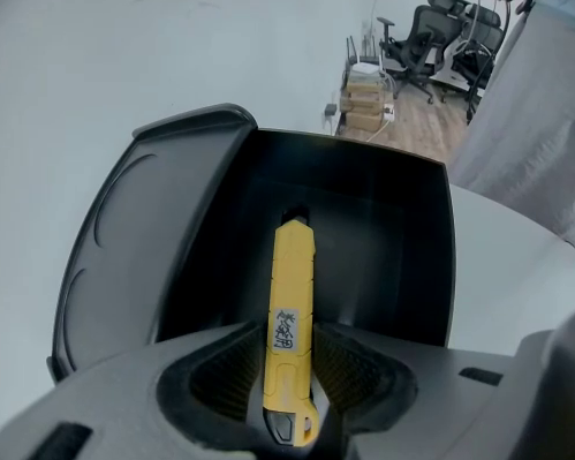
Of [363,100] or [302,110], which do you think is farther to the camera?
[363,100]

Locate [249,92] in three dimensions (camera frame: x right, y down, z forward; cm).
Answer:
(-6.7, -24.6, 26.3)

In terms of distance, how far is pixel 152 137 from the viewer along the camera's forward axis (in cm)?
12.1

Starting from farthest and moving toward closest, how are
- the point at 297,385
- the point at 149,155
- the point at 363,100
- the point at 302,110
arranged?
the point at 363,100
the point at 302,110
the point at 149,155
the point at 297,385

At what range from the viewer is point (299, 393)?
0.077 meters

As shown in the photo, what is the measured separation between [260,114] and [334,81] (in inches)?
31.34

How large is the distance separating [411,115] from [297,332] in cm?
169.8

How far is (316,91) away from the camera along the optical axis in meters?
0.556

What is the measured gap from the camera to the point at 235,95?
0.237 metres

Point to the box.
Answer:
(391, 232)

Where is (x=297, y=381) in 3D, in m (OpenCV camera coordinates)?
(0.006, 0.086, 0.079)

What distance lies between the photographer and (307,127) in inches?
21.94

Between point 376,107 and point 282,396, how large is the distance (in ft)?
4.559

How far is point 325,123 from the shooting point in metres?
0.758

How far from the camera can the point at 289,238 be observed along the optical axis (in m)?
0.104

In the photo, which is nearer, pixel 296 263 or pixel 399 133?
pixel 296 263

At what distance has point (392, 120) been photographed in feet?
3.101

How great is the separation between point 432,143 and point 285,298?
1.471 meters

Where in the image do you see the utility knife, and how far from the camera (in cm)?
(292, 292), 9.6 cm
